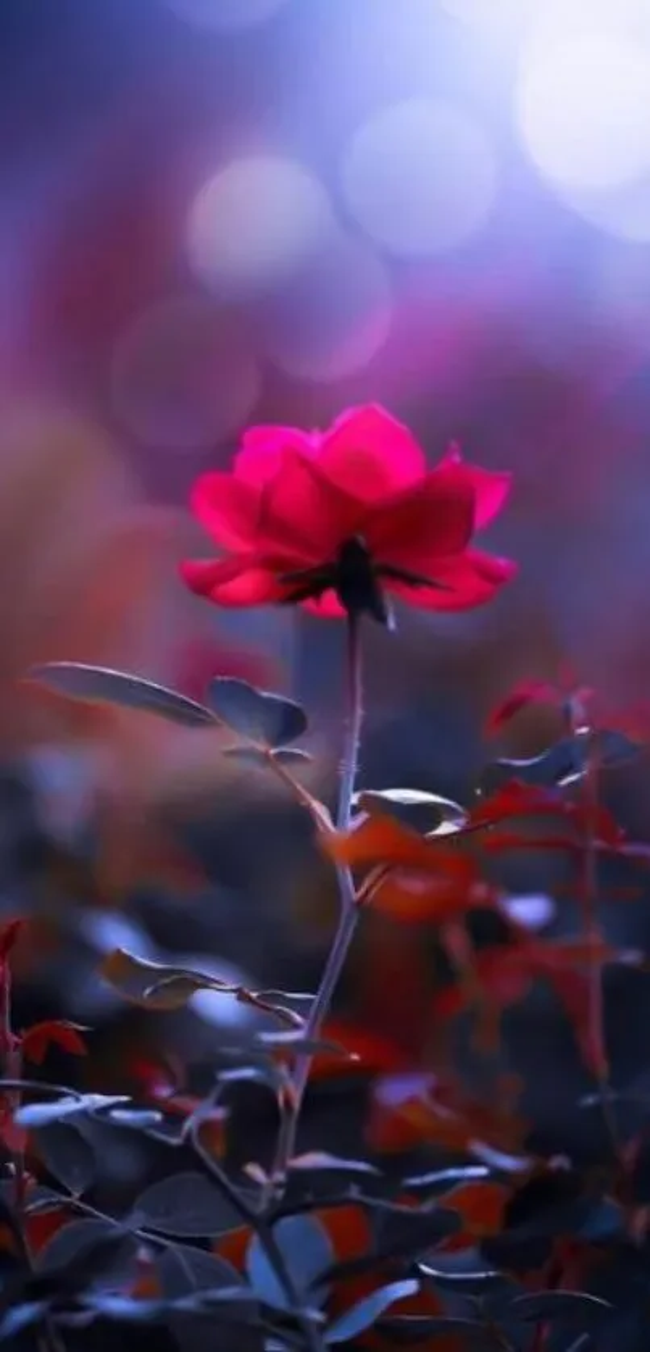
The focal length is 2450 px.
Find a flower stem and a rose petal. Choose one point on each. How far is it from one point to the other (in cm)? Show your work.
Flower stem: pixel (341, 928), depth: about 54.7 cm
Rose petal: pixel (460, 581), depth: about 61.8 cm
Offset in the image plane: about 8.6 cm
Depth offset = 61.8 - 54.7 = 7.1 cm
Distance = sqrt(offset in the image plane^2 + depth offset^2) = sqrt(8.6^2 + 7.1^2) = 11.2 cm
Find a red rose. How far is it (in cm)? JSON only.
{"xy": [347, 521], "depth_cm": 59.4}
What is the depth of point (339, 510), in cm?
59.2
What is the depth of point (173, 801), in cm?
85.3
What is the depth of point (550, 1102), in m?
0.59
